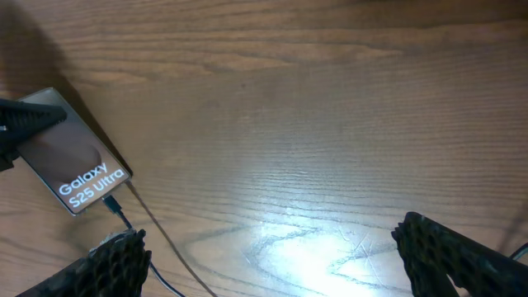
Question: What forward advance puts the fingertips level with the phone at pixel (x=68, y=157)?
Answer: about 23.2 centimetres

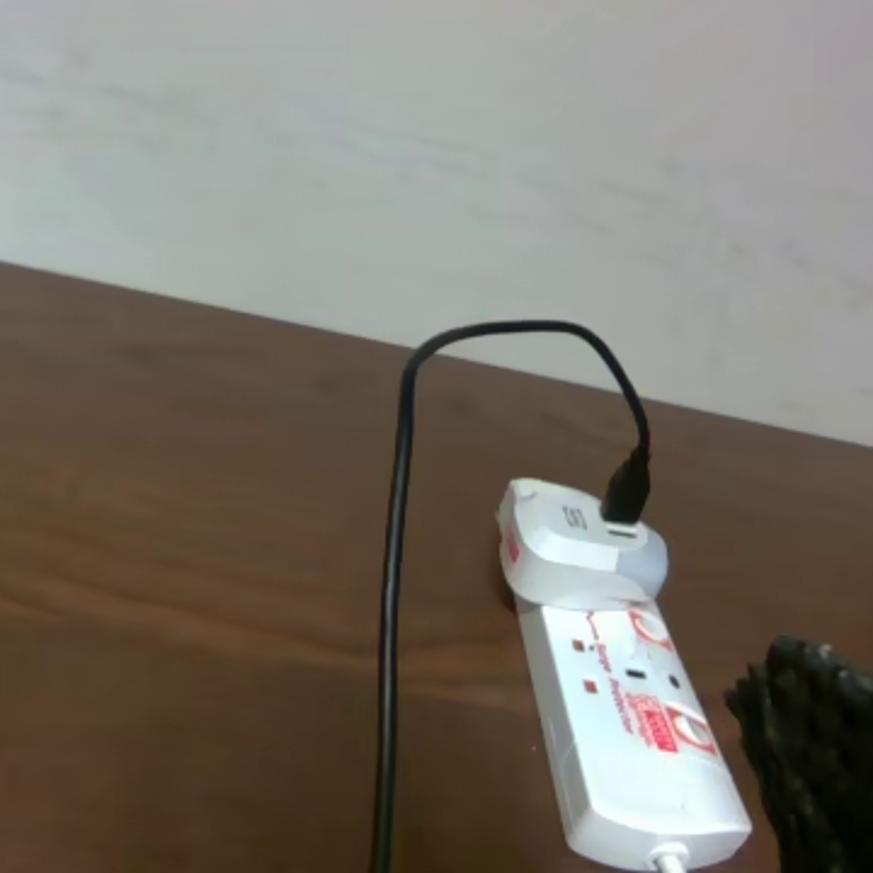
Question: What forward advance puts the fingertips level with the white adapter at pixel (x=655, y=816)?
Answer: about 11.6 centimetres

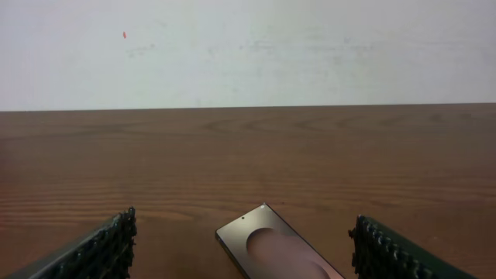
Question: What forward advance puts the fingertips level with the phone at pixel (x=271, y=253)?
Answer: about 11.7 centimetres

